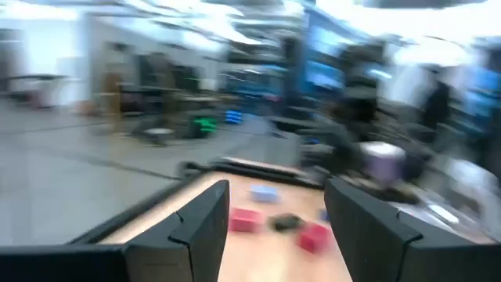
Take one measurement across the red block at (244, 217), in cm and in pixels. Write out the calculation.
Real span ≈ 4.4 cm
Endpoints: (244, 231), (245, 209)
Span in pixels = √((245 − 244)² + (231 − 209)²) = 22 px
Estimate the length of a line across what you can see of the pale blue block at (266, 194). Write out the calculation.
Real span ≈ 6.7 cm
Endpoints: (251, 193), (277, 195)
Span in pixels = √((277 − 251)² + (195 − 193)²) = 26 px
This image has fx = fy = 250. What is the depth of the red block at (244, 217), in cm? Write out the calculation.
Distance = focal length × real span ÷ span in pixels = 250 × 4.4 ÷ 22 = 50.0 cm
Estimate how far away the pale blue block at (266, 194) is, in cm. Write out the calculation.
Distance = focal length × real span ÷ span in pixels = 250 × 6.7 ÷ 26 = 64.4 cm
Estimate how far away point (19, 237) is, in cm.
169.0
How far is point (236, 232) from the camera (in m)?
0.49
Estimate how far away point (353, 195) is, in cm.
8.6
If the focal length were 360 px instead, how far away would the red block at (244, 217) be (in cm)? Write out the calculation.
Distance = focal length × real span ÷ span in pixels = 360 × 4.4 ÷ 22 = 72.0 cm
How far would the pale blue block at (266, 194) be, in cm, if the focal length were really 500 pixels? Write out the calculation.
Distance = focal length × real span ÷ span in pixels = 500 × 6.7 ÷ 26 = 128.8 cm
